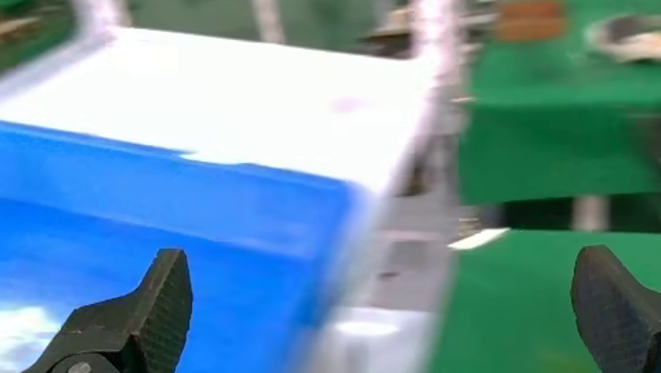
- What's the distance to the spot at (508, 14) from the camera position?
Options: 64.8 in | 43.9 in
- 64.8 in
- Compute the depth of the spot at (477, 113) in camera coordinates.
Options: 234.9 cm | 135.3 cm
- 135.3 cm
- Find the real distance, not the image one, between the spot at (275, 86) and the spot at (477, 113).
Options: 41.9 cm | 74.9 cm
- 74.9 cm
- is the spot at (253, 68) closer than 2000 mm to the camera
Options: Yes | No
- Yes
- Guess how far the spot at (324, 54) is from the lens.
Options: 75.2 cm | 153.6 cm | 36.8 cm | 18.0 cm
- 75.2 cm
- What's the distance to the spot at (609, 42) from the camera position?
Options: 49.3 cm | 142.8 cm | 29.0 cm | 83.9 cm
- 142.8 cm
